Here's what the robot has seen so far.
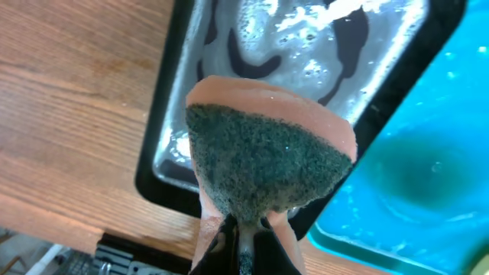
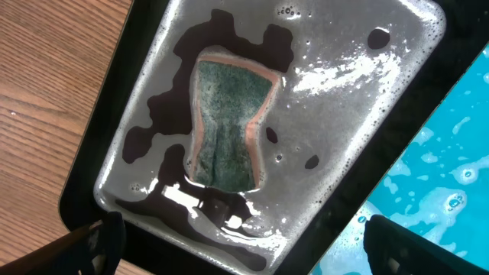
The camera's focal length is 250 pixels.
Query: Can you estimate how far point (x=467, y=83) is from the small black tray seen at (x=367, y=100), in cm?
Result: around 7.1 centimeters
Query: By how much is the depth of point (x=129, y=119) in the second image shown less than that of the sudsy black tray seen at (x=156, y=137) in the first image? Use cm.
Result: 6.6 centimeters
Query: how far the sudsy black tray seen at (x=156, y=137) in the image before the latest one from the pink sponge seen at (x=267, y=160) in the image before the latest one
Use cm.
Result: around 19.8 centimeters
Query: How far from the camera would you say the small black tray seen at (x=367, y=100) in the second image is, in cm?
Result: around 18.0 centimeters
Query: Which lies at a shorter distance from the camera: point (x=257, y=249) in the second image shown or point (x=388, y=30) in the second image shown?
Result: point (x=388, y=30) in the second image shown
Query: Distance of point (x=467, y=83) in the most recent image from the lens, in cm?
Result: around 17.5 centimeters
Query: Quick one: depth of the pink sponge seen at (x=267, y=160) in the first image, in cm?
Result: around 8.9 centimeters
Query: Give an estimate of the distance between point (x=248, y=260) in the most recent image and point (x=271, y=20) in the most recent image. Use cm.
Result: around 19.7 centimeters
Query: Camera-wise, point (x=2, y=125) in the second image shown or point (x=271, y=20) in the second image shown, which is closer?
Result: point (x=271, y=20) in the second image shown
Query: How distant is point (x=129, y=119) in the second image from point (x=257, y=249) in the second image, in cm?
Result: around 15.4 centimeters
